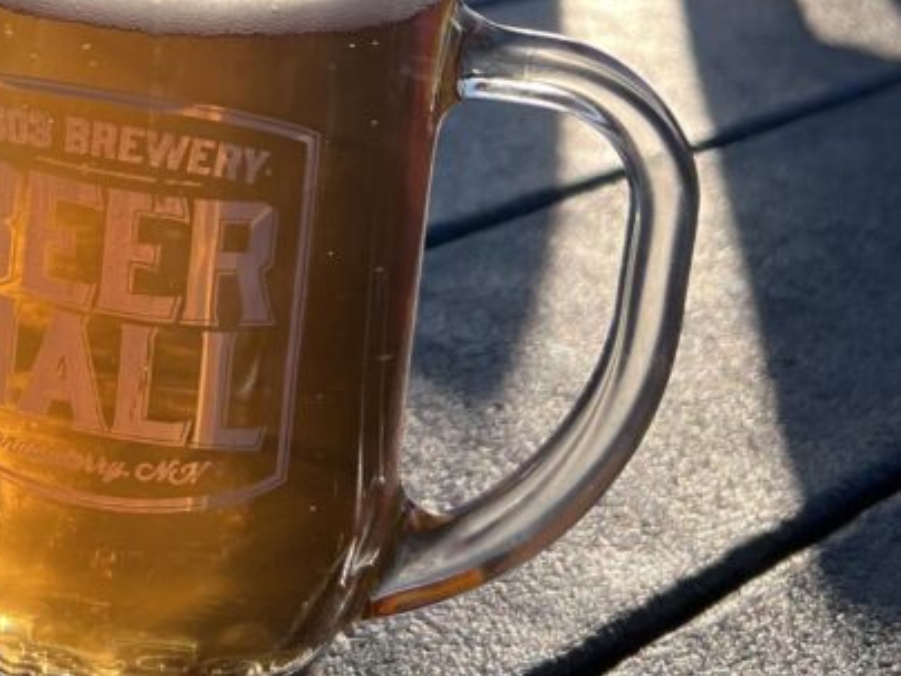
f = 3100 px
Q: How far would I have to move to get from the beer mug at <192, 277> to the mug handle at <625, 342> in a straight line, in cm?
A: 7.6 cm
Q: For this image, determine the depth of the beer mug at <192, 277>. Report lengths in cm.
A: 46.4 cm
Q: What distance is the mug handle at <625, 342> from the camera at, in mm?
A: 495 mm
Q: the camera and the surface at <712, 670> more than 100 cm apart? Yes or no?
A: no
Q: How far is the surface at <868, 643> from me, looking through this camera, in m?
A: 0.544 m
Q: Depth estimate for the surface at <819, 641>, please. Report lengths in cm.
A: 54.3 cm
